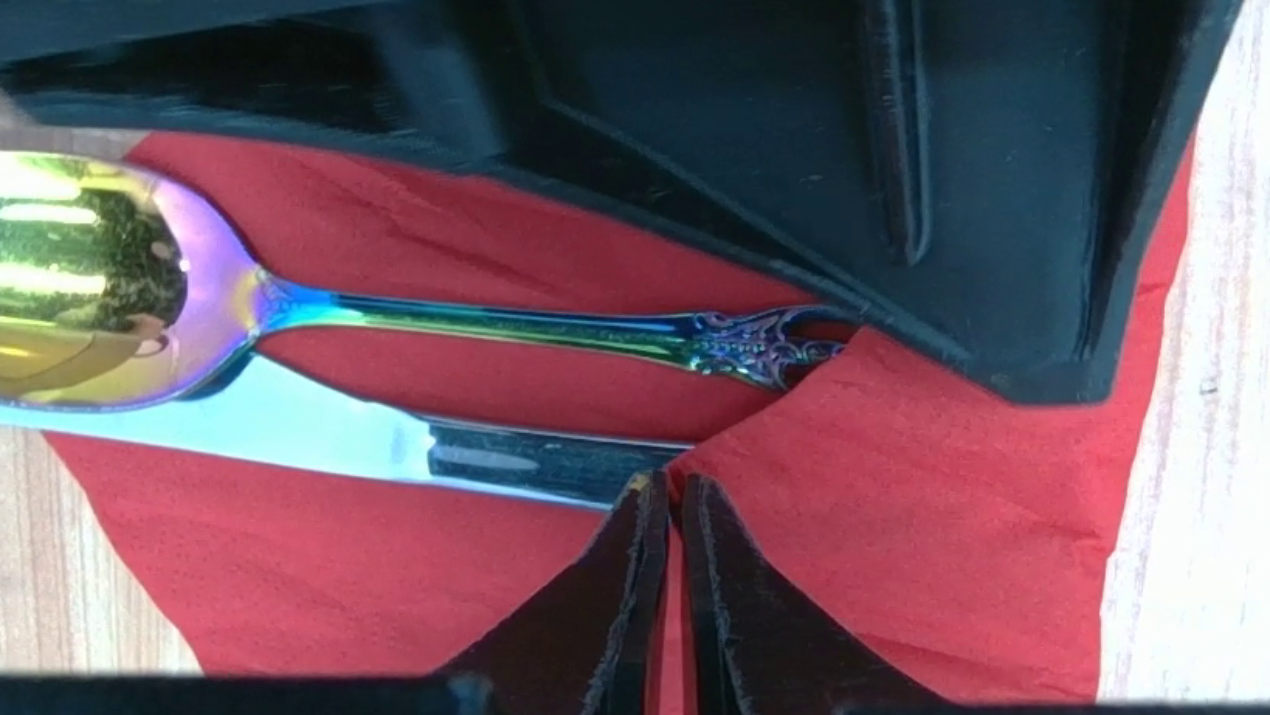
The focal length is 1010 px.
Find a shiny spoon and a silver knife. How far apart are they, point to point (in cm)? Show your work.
Shiny spoon: at (34, 273), depth ~ 15.0 cm
Silver knife: at (282, 421), depth ~ 17.5 cm
Difference across the image ~ 3.6 cm
Depth difference = 17.5 - 15.0 = 2.5 cm
Straight-line distance = sqrt(difference across the image**2 + depth difference**2) = sqrt(3.6**2 + 2.5**2) = 4.4 cm
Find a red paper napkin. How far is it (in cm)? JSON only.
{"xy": [931, 495], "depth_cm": 16.1}
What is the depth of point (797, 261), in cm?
10.6
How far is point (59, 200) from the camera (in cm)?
15.2
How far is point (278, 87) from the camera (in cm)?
8.7
